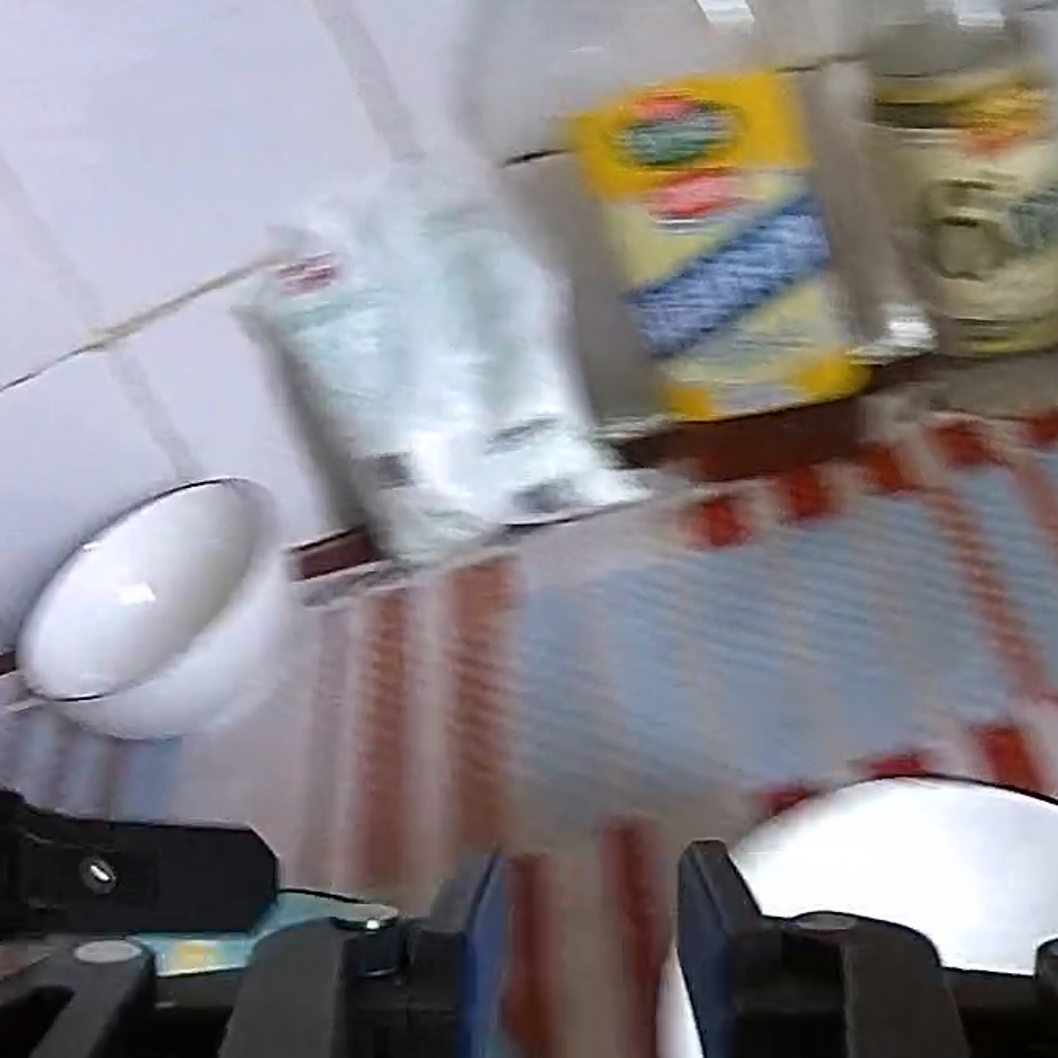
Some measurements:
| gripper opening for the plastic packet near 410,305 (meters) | 0.103 |
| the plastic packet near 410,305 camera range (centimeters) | 42.4 |
